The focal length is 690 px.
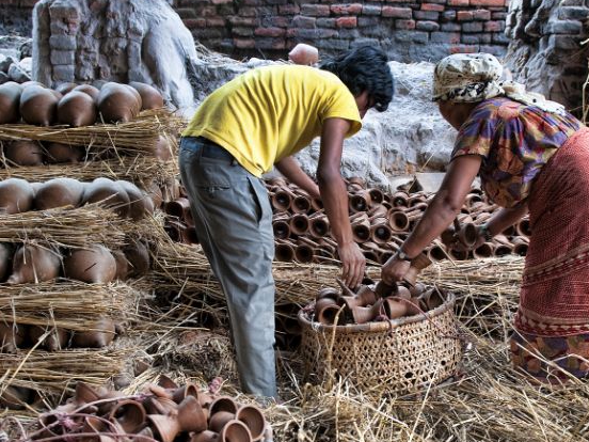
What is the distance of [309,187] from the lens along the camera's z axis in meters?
3.39

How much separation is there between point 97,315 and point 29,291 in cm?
30

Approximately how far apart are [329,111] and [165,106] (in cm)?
192

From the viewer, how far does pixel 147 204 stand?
364cm

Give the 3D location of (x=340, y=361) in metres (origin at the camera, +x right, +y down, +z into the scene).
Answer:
(0.19, 0.59, 2.84)

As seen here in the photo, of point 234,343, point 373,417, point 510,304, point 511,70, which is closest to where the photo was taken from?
point 373,417

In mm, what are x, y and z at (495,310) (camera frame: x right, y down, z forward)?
(1092, 483, 3650)

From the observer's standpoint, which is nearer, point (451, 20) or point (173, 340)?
point (173, 340)

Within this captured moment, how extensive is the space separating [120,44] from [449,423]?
3978mm

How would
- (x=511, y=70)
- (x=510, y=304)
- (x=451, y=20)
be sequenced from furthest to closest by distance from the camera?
(x=451, y=20) → (x=511, y=70) → (x=510, y=304)

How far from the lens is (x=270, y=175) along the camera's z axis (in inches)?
193

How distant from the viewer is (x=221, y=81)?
18.6 ft

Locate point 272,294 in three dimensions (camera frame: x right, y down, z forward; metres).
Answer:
(-0.09, 0.32, 3.03)

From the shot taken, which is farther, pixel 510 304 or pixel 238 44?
pixel 238 44

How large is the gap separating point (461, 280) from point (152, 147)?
1.82 m

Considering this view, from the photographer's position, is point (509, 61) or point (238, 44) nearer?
point (509, 61)

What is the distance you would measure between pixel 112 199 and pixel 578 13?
3640mm

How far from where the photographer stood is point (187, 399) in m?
1.87

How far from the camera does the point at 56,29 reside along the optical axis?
530 cm

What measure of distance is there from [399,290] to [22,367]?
5.50 feet

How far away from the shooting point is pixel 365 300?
3.00 meters

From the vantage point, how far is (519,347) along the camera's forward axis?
2.85 m

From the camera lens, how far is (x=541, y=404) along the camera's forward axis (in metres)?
2.55
